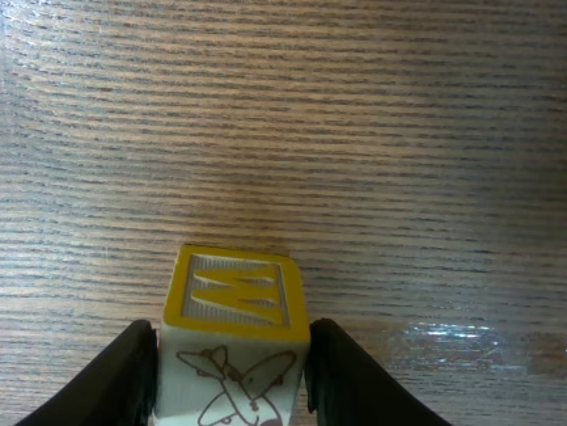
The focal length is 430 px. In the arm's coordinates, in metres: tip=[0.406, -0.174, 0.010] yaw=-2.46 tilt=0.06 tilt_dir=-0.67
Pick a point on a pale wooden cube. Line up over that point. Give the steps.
Pale wooden cube: at (233, 336)
Spot straight below the gripper: (232, 341)
Gap right in the image: about 0.000 m
Gap up in the image: about 0.009 m
Image right, in the arm's axes = (cos(yaw), sin(yaw)) = (cos(-2.46), sin(-2.46)) = (-0.777, -0.630)
Image up, in the arm's axes = (-sin(yaw), cos(yaw)) = (0.630, -0.777)
Move = gap right * image right + gap up * image up = 0.000 * (-0.777, -0.630) + 0.009 * (0.630, -0.777) = (0.006, -0.007) m
Goal = tip + move = (0.406, -0.174) + (0.006, -0.007) = (0.412, -0.181) m
Length of the move = sqrt(0.006^2 + (-0.007)^2) = 0.009 m
Lined up before moving (within 0.02 m)? 0.009 < 0.02, so yes
